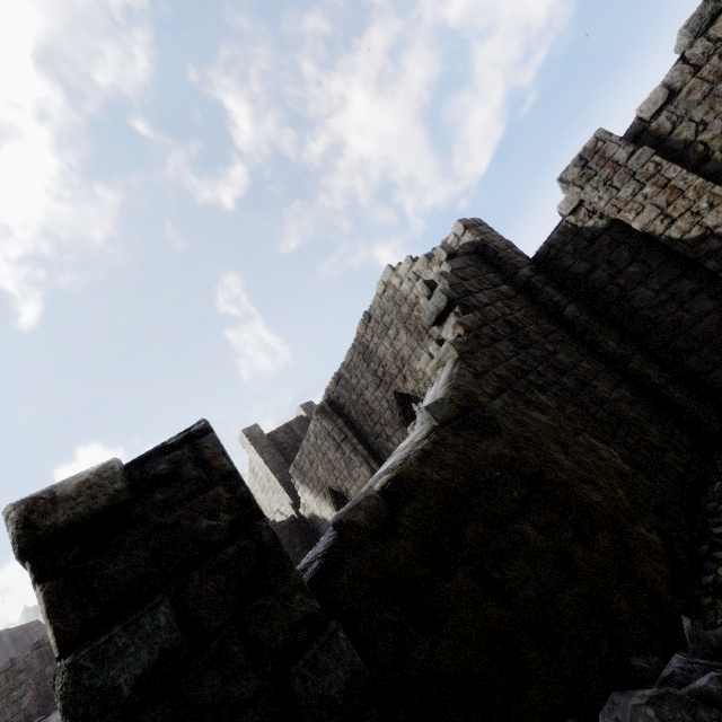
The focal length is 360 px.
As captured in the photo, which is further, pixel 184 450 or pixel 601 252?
pixel 601 252

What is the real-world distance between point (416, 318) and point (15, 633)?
42.8 metres

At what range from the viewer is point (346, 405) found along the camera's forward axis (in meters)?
16.1

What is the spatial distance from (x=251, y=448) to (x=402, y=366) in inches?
636

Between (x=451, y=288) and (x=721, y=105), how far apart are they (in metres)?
6.63

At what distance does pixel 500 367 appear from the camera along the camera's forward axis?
21.1 ft

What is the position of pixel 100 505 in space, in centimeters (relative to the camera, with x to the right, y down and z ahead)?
(-178, 99, 248)

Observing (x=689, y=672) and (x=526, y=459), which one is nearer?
(x=689, y=672)

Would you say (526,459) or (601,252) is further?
(601,252)

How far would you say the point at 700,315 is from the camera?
8.05 metres

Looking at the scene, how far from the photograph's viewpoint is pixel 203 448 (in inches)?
120

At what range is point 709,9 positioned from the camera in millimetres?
7359

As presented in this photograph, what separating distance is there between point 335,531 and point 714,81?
11.3m

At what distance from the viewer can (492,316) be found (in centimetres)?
763

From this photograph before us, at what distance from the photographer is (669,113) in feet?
26.0

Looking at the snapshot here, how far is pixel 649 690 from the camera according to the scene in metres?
2.69

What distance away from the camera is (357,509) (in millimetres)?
3564

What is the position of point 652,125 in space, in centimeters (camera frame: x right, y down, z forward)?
(655, -528, 811)

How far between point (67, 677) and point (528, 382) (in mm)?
6529

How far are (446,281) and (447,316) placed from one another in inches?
32.6

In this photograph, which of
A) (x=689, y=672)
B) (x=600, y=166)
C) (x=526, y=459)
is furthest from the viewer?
(x=600, y=166)

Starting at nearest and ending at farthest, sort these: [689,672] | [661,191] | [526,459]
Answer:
[689,672], [526,459], [661,191]

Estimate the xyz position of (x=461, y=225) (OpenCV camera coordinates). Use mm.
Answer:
(2725, -3669, 9742)
